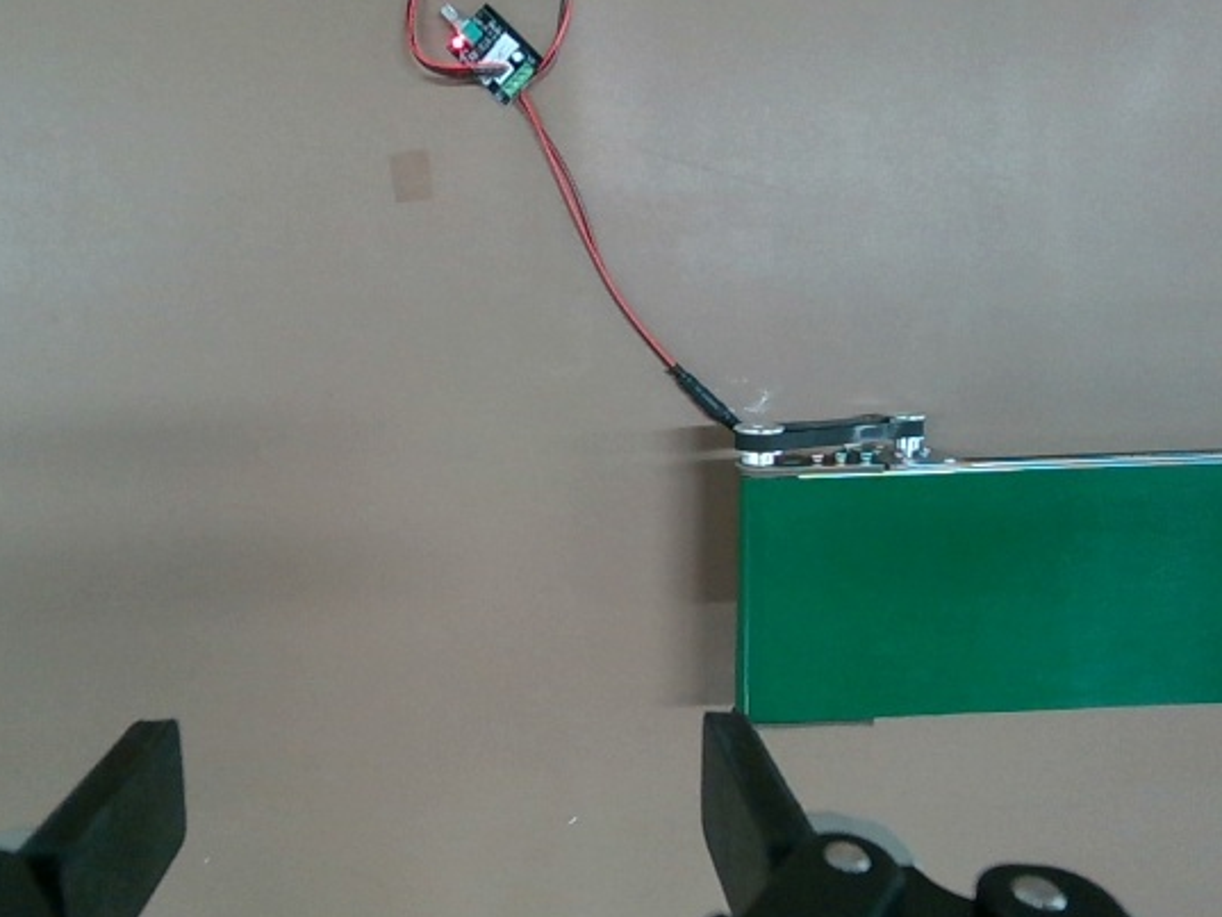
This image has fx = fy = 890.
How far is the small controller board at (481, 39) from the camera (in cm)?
52.8
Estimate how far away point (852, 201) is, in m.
0.545
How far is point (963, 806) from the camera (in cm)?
60.9
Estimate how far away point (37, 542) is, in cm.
55.9
